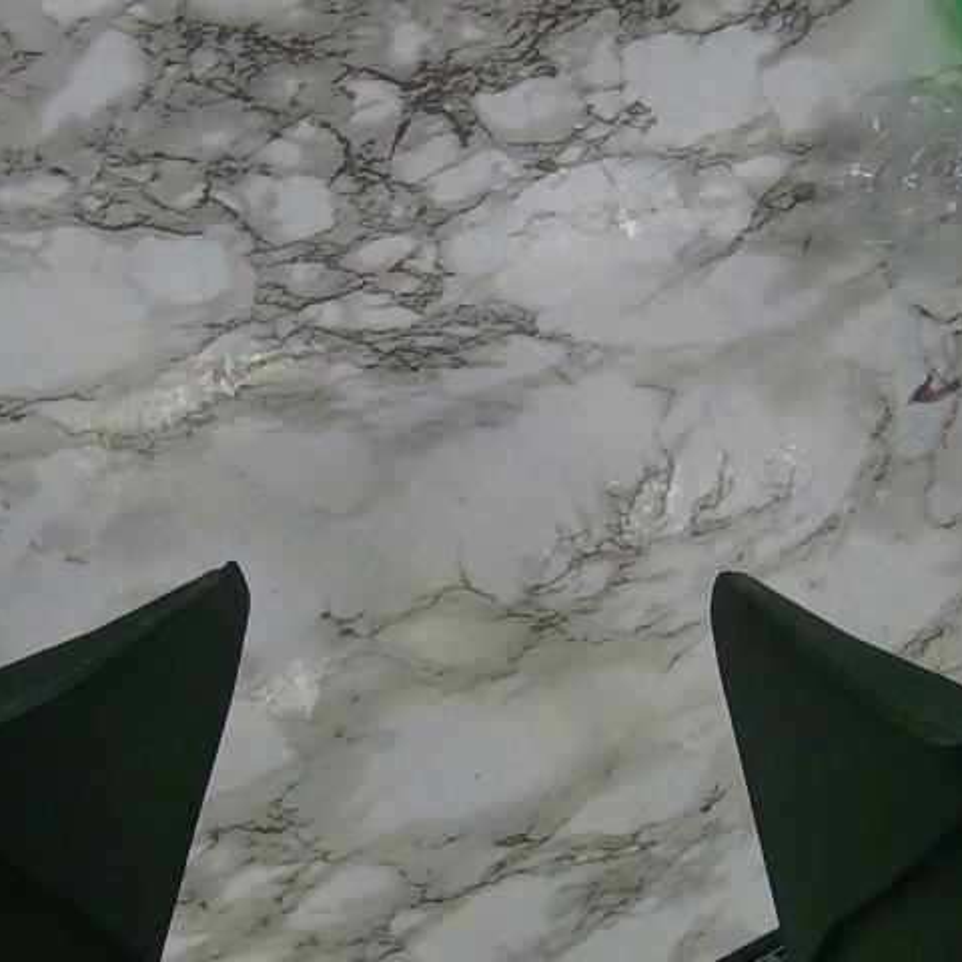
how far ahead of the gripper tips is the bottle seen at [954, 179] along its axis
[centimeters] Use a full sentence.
Along where the gripper points, the separation between its tips and the bottle seen at [954, 179] is 23.3 centimeters.
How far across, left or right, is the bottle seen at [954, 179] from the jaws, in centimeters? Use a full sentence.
The arm's lateral step to align the jaws with the bottle seen at [954, 179] is 19.5 centimeters to the right.
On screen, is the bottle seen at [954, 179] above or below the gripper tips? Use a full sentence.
In the image, the bottle seen at [954, 179] is above the gripper tips.
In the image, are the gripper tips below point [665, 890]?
No.
